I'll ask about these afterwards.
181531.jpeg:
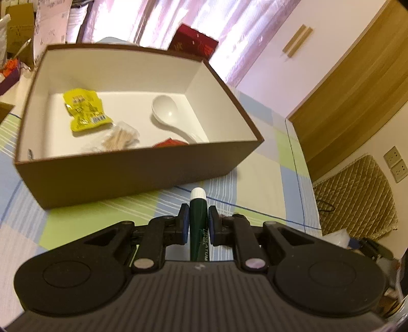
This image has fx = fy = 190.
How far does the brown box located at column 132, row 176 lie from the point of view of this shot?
Roughly 21.8 centimeters.
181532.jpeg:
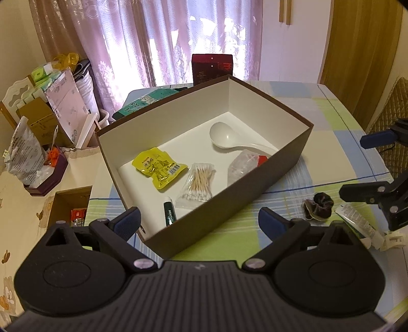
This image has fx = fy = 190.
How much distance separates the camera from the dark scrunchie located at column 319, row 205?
Roughly 28.7 centimeters.
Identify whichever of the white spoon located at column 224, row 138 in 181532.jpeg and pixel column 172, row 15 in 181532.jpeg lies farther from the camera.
Pixel column 172, row 15 in 181532.jpeg.
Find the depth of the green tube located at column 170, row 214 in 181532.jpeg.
Roughly 33.6 centimeters.
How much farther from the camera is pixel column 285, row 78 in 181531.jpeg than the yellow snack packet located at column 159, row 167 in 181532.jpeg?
44.0 centimeters.
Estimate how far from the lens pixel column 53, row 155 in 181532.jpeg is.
Roughly 77.8 centimeters.
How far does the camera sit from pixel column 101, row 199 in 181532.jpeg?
Roughly 36.7 centimeters.
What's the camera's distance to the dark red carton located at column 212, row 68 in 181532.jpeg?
Roughly 43.5 centimeters.
